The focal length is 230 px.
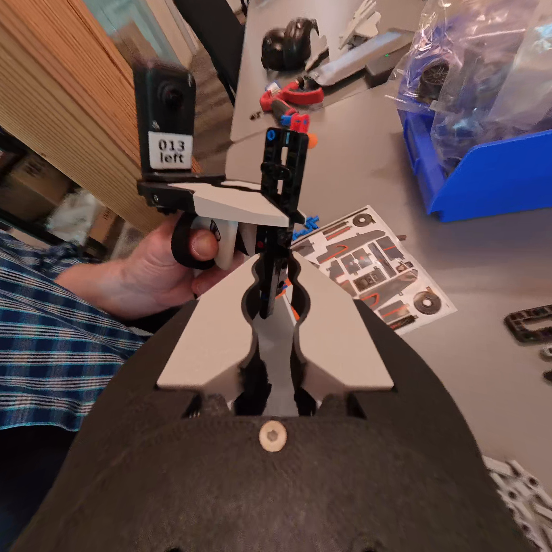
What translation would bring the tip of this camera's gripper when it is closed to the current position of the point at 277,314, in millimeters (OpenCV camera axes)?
(2, 61, 127)

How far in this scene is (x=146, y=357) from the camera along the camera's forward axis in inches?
2.77

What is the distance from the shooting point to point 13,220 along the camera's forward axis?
0.469m

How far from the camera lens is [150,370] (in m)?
0.067

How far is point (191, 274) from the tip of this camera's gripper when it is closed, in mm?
120

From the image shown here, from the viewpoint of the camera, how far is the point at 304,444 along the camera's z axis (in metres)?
0.048

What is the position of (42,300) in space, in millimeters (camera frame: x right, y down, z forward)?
(-222, 23, 220)

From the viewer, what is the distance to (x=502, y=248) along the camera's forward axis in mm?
227

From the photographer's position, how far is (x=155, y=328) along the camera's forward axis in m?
0.320

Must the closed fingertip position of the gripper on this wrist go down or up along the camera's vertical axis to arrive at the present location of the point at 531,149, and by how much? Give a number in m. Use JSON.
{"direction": "up", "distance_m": 0.077}

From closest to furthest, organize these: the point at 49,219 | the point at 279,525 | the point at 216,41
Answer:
the point at 279,525 → the point at 216,41 → the point at 49,219

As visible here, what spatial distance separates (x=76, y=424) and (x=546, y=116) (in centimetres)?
41.3

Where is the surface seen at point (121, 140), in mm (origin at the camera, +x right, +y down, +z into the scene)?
(-271, -238, 407)

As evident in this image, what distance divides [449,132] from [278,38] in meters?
0.570

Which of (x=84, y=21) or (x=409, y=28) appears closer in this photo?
(x=84, y=21)

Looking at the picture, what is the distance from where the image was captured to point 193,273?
23.6cm

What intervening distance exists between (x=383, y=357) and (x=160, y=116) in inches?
9.21

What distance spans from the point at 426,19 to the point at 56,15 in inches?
18.86

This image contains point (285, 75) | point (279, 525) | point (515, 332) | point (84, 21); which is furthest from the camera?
point (285, 75)

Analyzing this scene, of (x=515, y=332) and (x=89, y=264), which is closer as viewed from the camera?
(x=515, y=332)

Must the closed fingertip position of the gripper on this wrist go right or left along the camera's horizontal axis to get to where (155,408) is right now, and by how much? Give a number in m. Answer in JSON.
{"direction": "left", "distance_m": 0.030}

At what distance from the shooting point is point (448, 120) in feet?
0.593

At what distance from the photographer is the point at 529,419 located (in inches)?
6.63

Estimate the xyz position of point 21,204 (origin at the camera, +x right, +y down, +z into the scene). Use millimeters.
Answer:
(-2264, -635, 2060)

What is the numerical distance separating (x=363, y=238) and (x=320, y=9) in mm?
878

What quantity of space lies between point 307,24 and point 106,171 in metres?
0.530

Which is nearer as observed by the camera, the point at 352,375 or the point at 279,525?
the point at 279,525
